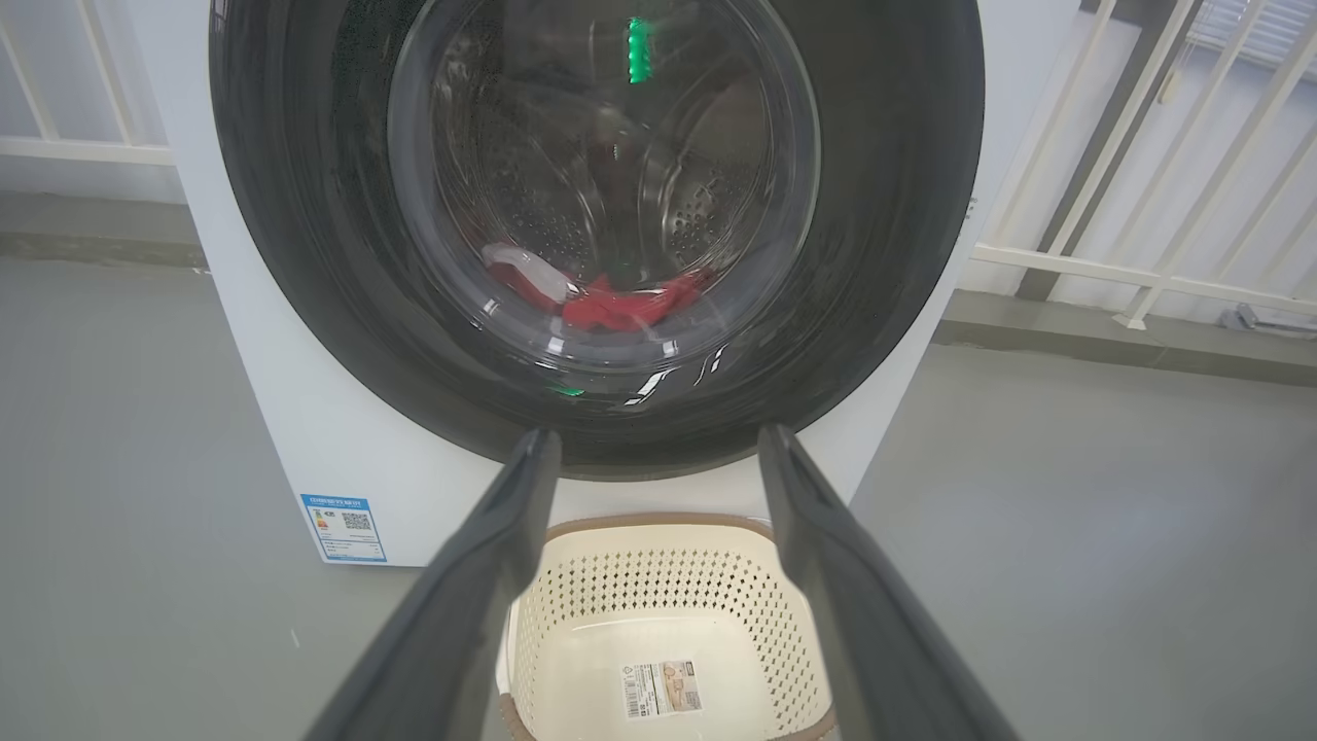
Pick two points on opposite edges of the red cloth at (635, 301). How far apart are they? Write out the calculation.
Real size ≈ 12.2 cm
Endpoints: (564, 305), (696, 299)
Apparent size = sqrt((696 - 564)^2 + (305 - 299)^2) = 132 px
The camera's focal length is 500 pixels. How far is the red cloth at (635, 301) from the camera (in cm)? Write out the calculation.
Distance from the camera = focal length * real size / apparent size = 500 * 12.2 / 132 = 46.2 cm
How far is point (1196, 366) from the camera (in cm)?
117.8
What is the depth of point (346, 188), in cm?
33.0
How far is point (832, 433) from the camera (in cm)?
47.7
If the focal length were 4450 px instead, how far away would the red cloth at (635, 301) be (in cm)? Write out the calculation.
Distance from the camera = focal length * real size / apparent size = 4450 * 12.2 / 132 = 411.3 cm
